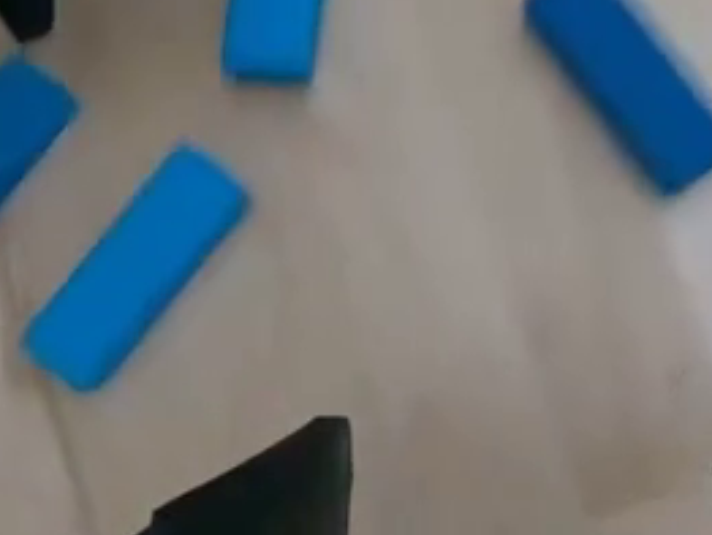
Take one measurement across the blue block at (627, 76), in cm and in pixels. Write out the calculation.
Real size ≈ 2.5 cm
Opposite edges: (594, 102), (665, 47)
Size in the image = √((665 - 594)² + (102 - 47)²) = 90 px
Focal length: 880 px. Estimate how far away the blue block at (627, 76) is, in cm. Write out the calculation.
Depth = focal length × real size / size in the image = 880 × 2.5 / 90 = 24.4 cm
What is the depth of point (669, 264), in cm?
25.6
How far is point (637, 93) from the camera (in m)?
0.25
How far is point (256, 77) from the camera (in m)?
0.27
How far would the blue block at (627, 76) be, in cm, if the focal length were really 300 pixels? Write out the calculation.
Depth = focal length × real size / size in the image = 300 × 2.5 / 90 = 8.3 cm
